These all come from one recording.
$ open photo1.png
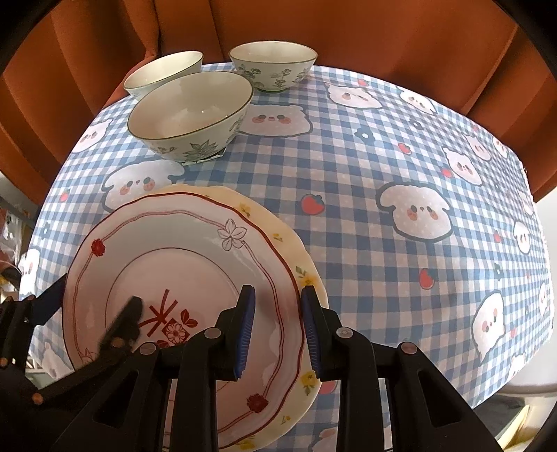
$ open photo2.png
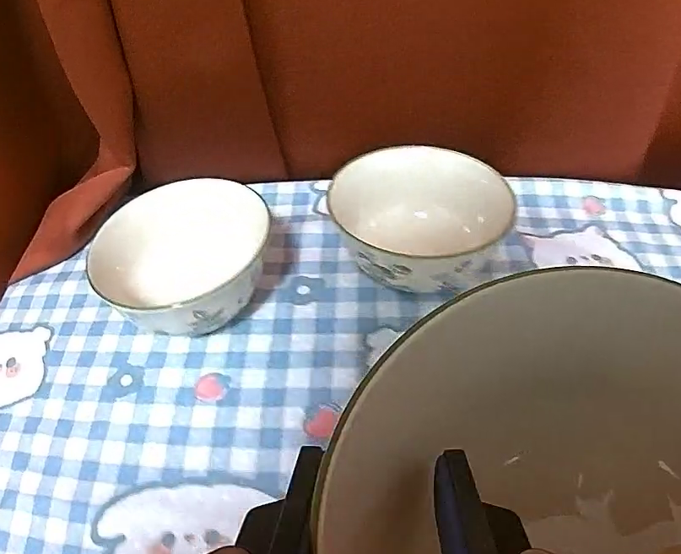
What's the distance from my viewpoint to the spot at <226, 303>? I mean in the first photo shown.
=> I'd say 137mm.
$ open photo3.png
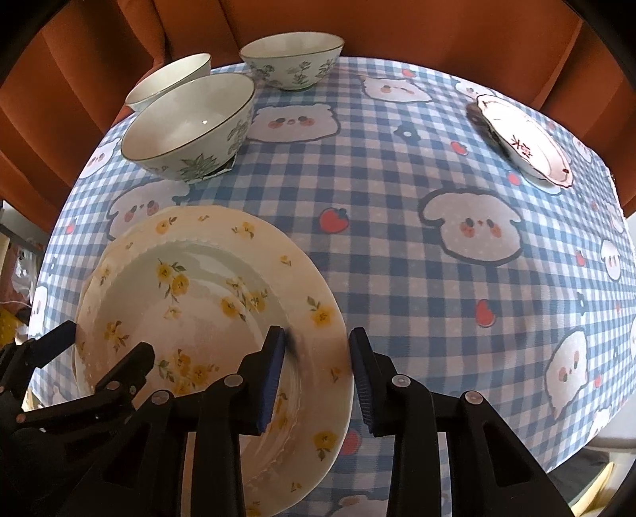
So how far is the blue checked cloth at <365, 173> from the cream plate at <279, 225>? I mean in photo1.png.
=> Just about 141mm.
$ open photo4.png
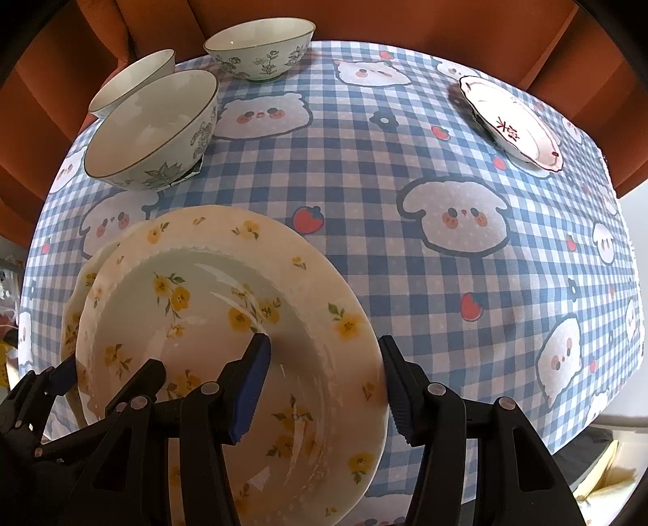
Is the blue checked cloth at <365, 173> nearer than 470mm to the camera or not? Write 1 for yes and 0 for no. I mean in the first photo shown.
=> 1
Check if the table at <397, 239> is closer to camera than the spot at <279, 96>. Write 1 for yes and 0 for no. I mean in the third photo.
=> 1
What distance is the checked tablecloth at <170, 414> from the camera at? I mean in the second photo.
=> About 313mm from the camera.
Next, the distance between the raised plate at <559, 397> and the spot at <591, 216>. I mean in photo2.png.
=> roughly 368mm
